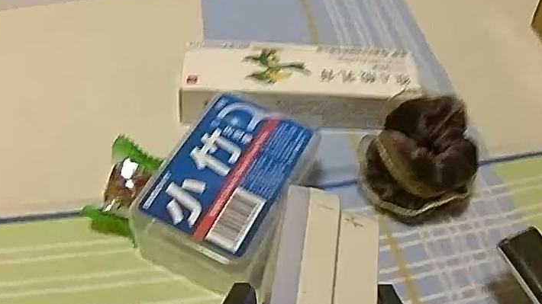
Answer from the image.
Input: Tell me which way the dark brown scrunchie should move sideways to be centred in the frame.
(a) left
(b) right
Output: a
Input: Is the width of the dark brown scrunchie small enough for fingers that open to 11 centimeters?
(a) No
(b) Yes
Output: b
